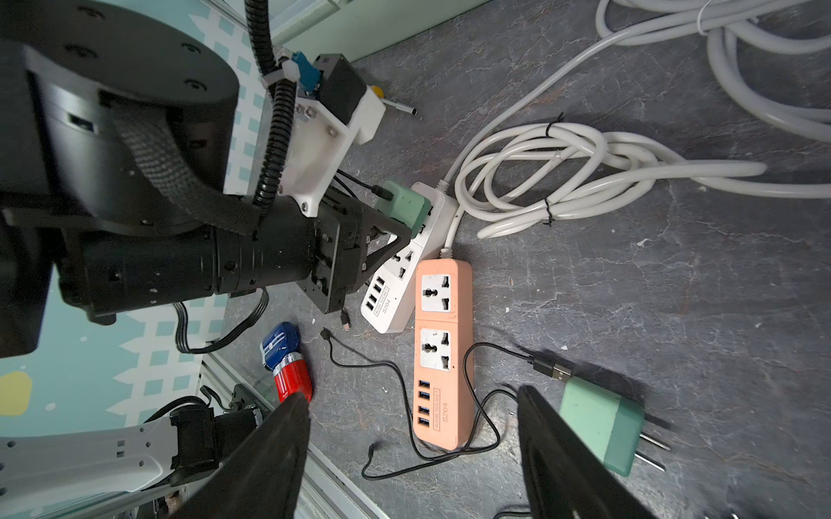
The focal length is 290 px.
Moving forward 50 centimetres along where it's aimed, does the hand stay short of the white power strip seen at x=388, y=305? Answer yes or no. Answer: No.
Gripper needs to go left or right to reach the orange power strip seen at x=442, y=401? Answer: Right.
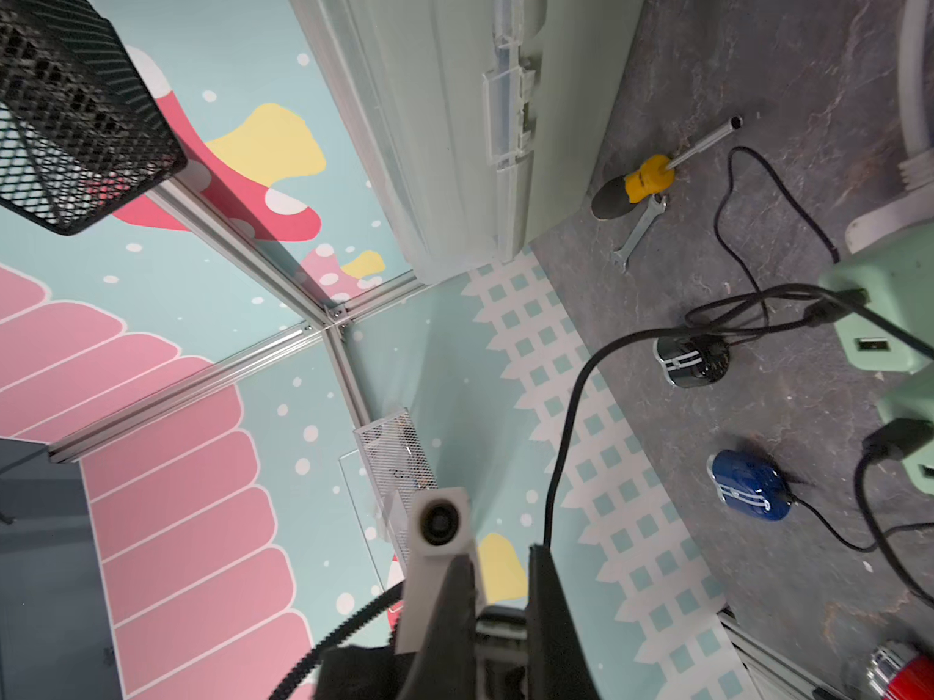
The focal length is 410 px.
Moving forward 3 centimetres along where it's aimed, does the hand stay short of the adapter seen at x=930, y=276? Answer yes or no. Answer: Yes.
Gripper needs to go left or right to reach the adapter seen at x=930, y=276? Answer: Right.
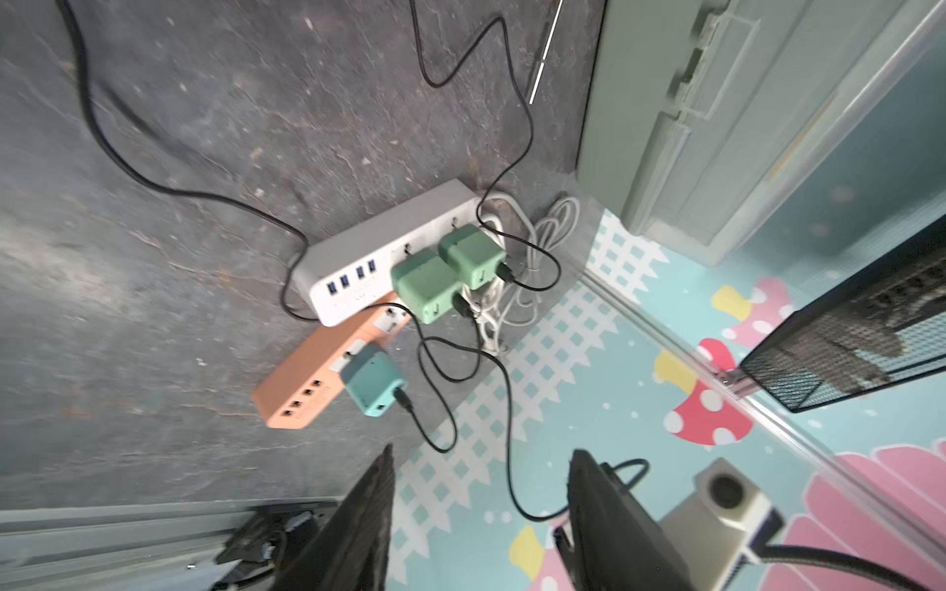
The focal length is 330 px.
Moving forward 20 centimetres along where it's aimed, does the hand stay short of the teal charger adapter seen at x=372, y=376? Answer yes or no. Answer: No.
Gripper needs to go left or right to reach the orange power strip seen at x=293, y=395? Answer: Left.
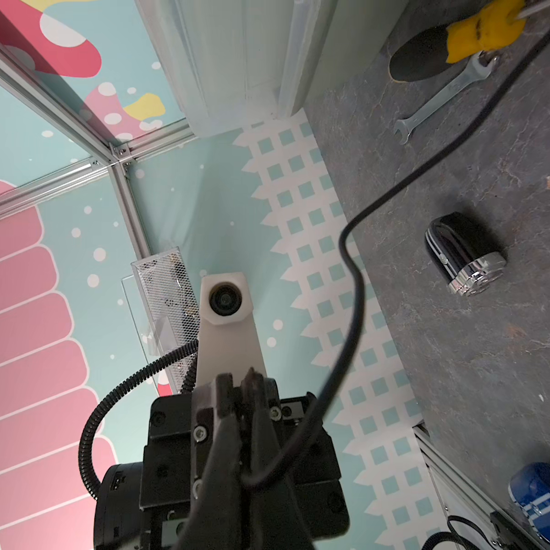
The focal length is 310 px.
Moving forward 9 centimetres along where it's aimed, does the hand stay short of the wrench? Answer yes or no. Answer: Yes.
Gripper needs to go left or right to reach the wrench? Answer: Right.
